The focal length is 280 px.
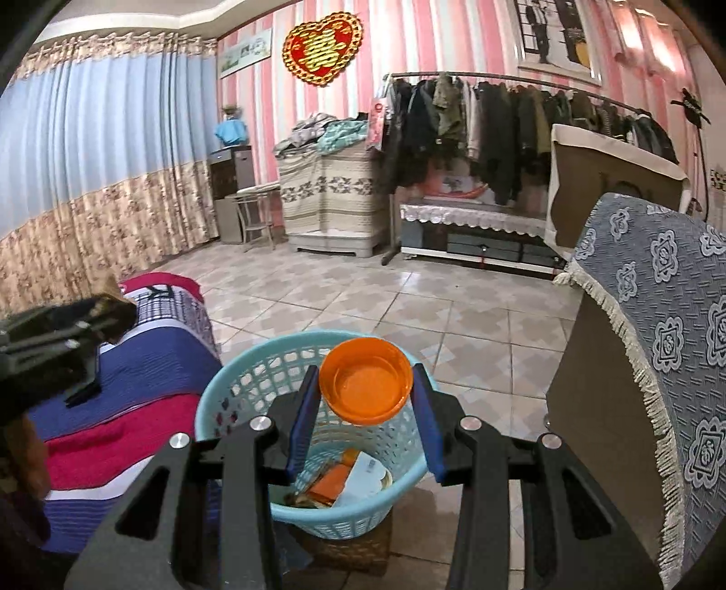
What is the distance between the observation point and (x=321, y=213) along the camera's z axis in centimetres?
198.7

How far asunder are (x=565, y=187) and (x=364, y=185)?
1.285 meters

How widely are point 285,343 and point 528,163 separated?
1.702m

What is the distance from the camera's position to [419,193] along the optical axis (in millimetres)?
2051

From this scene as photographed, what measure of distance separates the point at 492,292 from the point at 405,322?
61.6cm

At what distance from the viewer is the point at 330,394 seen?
114mm

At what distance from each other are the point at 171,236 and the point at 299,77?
2015 millimetres

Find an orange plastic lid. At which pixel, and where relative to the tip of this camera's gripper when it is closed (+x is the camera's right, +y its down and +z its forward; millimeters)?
(365, 386), offset (0, 2, -11)

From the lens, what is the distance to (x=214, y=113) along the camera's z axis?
233.3 centimetres

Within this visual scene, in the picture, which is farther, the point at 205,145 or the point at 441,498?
the point at 205,145

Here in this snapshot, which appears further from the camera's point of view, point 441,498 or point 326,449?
point 441,498

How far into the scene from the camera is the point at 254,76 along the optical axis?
2062 millimetres

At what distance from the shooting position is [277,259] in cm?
214.5

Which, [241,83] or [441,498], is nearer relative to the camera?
[441,498]

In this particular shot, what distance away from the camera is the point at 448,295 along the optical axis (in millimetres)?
1504

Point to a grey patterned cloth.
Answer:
[658, 345]

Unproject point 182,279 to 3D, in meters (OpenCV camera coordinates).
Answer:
(-0.445, -0.047, 0.584)

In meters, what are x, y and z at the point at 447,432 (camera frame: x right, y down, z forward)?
(0.024, 0.039, 0.072)

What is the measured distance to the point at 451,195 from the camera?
1980mm
